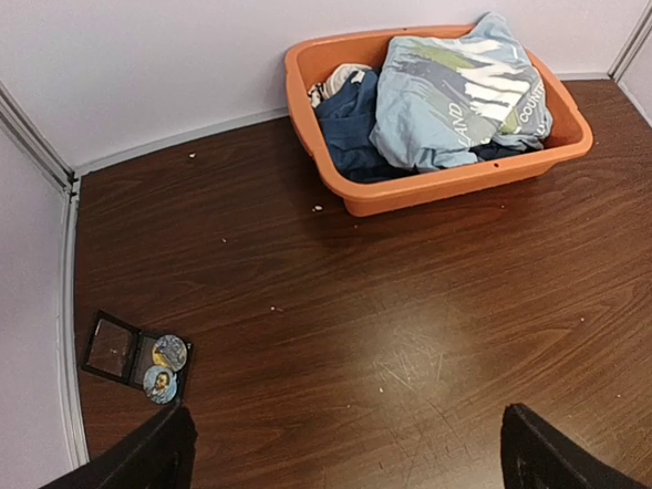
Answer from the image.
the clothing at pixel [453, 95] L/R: right
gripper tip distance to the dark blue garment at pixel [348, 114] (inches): 16
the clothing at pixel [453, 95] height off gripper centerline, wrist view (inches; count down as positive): -3
